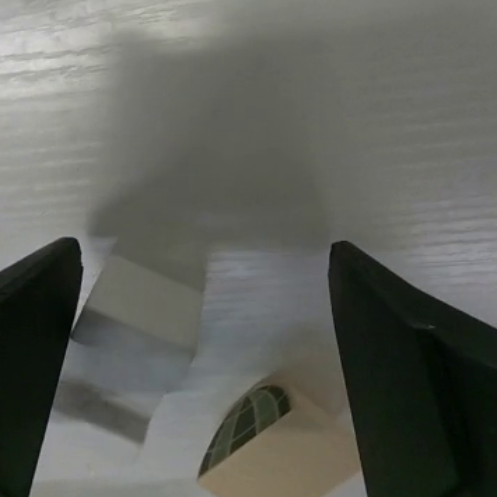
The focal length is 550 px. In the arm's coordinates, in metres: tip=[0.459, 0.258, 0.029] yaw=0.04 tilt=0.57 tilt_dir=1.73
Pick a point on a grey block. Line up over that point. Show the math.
Grey block: pixel (139, 307)
Going straight down, the gripper lands at: (206, 241)
Offset right in the picture ≈ -0.017 m
Offset up in the picture ≈ -0.014 m
Picture right, in the arm's axes = (cos(yaw), sin(yaw)) = (cos(0.04), sin(0.04)) = (0.999, 0.040)
Picture up, in the arm's axes = (-sin(yaw), cos(yaw)) = (-0.040, 0.999)
Move = offset right * picture right + offset up * picture up = -0.017 * (0.999, 0.040) + (-0.014) * (-0.040, 0.999) = (-0.016, -0.015) m
New position = tip + move = (0.459, 0.258) + (-0.016, -0.015) = (0.443, 0.243) m
Distance to move = sqrt((-0.016)^2 + (-0.015)^2) = 0.022 m
Lined up to begin with (within 0.02 m)? 0.022 >= 0.02, so no
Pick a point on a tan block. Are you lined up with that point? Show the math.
Tan block: pixel (282, 454)
Going straight down, the gripper lands at: (206, 241)
Offset right in the picture ≈ 0.024 m
Offset up in the picture ≈ -0.057 m
Picture right, in the arm's axes = (cos(yaw), sin(yaw)) = (cos(0.04), sin(0.04)) = (0.999, 0.040)
Picture up, in the arm's axes = (-sin(yaw), cos(yaw)) = (-0.040, 0.999)
Move = offset right * picture right + offset up * picture up = 0.024 * (0.999, 0.040) + (-0.057) * (-0.040, 0.999) = (0.026, -0.056) m
New position = tip + move = (0.459, 0.258) + (0.026, -0.056) = (0.485, 0.202) m
Distance to move = sqrt(0.026^2 + (-0.056)^2) = 0.062 m
Lined up (within 0.02 m)? 0.062 >= 0.02, so no
